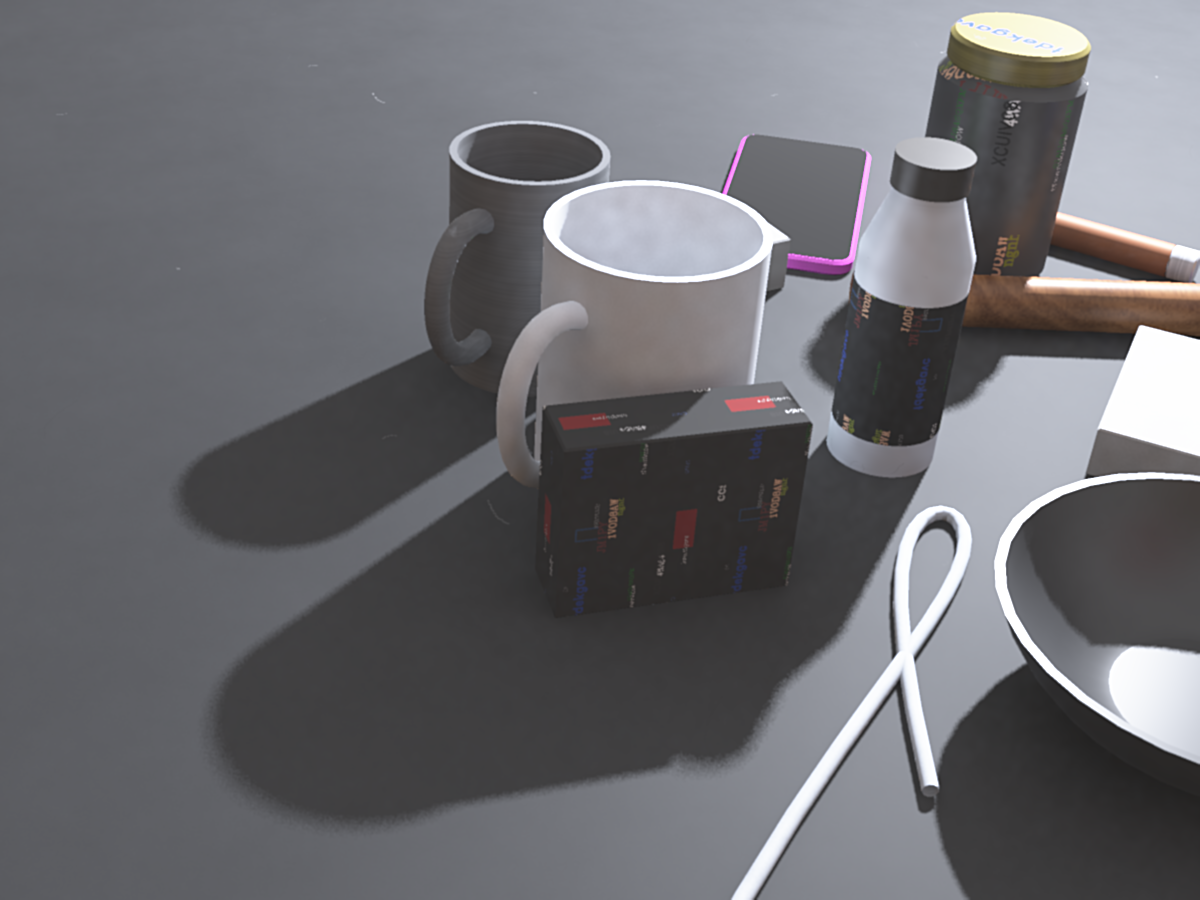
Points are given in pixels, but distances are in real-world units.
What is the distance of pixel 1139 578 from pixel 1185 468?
80mm

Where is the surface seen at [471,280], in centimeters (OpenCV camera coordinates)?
(-5.3, -7.0, 64.2)

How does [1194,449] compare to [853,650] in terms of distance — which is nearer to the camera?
[853,650]

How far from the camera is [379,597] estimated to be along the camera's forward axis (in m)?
0.547

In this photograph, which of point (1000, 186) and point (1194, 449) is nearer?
point (1194, 449)

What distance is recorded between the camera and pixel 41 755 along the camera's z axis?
1.557 feet

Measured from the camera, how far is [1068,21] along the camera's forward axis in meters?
1.144

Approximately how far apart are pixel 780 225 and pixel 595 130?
0.542ft

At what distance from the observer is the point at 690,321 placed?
53.6cm

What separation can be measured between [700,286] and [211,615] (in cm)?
20.2

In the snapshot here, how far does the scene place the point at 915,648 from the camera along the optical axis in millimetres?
534

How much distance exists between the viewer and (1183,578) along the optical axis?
1.839 feet

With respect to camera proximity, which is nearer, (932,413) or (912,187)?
(912,187)

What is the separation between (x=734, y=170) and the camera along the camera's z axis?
2.816 feet

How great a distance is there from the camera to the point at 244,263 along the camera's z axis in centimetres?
75.0

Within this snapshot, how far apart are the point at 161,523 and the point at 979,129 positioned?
411 mm

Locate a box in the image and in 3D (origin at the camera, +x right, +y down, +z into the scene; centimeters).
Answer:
(669,496), at (2.4, 1.6, 52.6)

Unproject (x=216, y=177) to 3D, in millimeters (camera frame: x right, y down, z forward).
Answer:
(-205, -146, 830)
